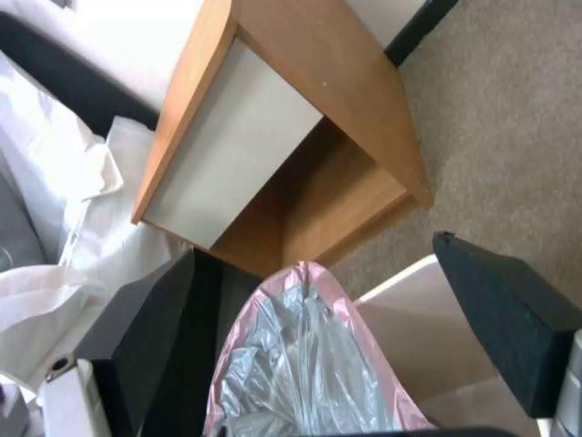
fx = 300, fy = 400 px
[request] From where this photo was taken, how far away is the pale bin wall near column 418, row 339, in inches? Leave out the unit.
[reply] 13.1
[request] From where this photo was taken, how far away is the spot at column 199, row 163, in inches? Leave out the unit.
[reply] 18.7
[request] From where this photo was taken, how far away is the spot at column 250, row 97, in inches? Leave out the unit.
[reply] 15.7
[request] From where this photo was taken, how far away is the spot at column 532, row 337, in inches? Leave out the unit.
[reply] 2.9
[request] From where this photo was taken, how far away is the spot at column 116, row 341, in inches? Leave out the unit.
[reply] 2.9
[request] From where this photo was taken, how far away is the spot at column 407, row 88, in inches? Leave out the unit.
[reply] 27.2
